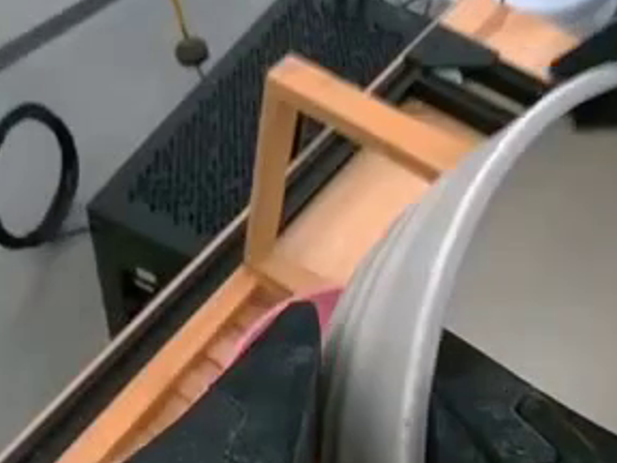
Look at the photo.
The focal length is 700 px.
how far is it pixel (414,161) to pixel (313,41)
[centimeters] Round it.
73 centimeters.
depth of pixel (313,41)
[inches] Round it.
38 inches.
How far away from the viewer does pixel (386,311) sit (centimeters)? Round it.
9 centimeters.
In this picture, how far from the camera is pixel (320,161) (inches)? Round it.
19 inches.
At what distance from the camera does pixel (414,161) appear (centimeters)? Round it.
28 centimeters.
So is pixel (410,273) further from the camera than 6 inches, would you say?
No.
